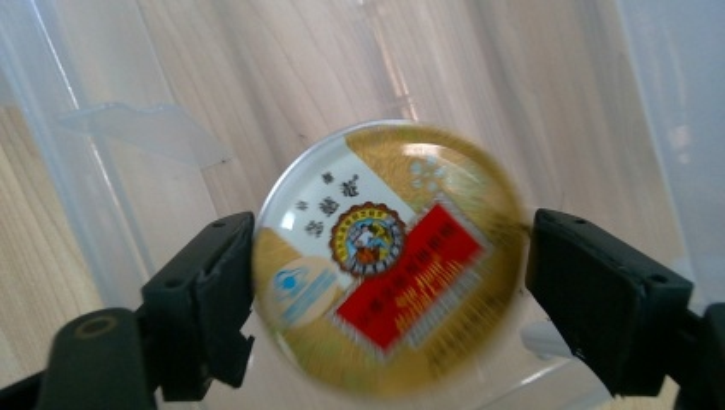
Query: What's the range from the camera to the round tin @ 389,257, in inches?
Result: 3.2 in, roughly.
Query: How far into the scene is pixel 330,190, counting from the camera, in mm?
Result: Estimated at 80 mm.
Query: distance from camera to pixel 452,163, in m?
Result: Around 0.081 m.
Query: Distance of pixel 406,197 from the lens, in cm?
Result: I'd estimate 8.1 cm.
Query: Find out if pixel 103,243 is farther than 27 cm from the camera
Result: no
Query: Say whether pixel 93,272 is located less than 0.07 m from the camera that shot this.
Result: no
